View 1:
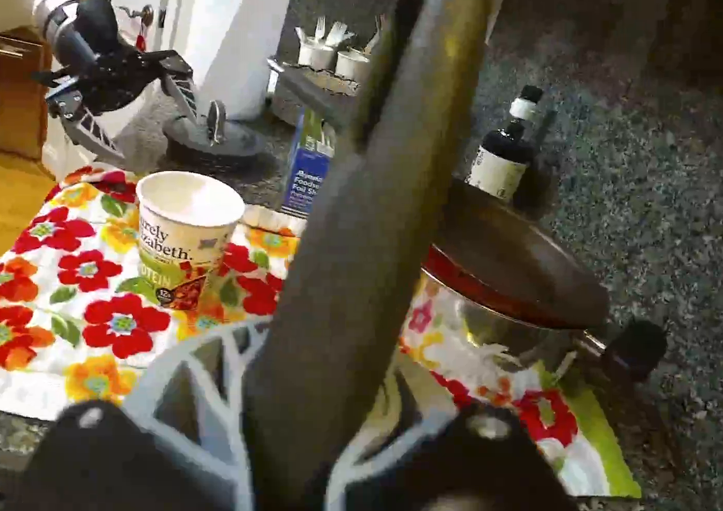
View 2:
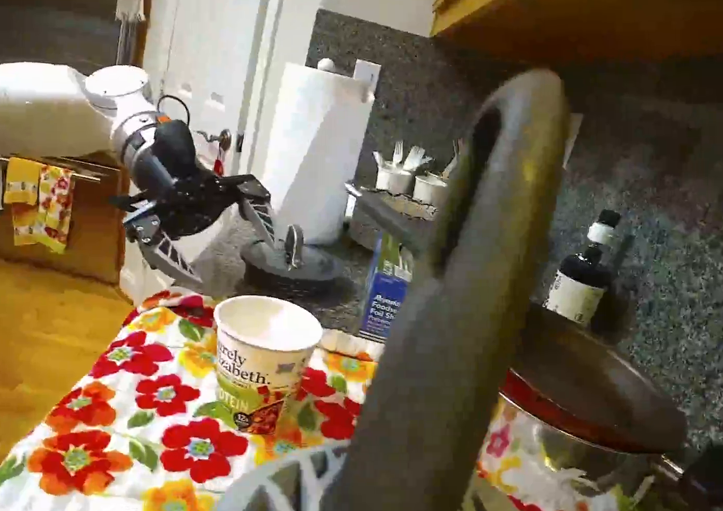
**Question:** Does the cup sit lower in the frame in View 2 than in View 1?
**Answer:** Yes

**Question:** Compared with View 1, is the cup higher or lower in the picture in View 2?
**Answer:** Lower

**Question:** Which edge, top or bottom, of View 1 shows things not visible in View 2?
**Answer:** Bottom

